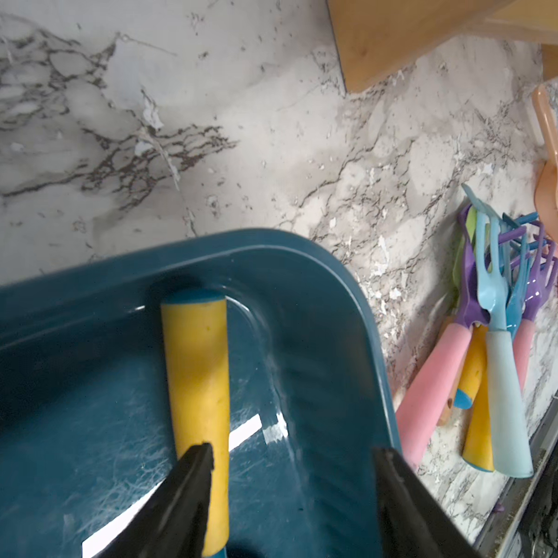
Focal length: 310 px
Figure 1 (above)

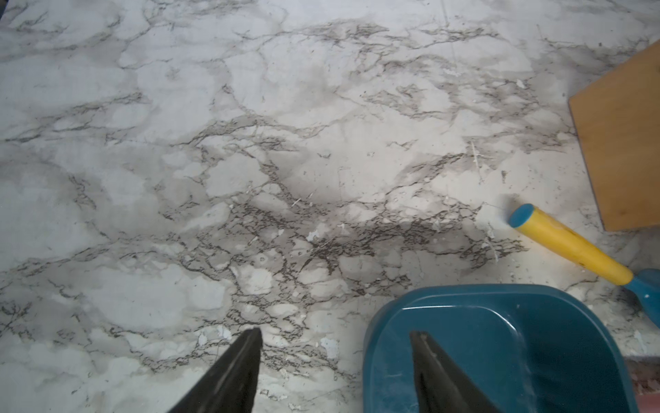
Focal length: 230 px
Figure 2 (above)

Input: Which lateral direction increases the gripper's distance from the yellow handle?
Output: Left
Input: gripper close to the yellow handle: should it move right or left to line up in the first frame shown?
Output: Left
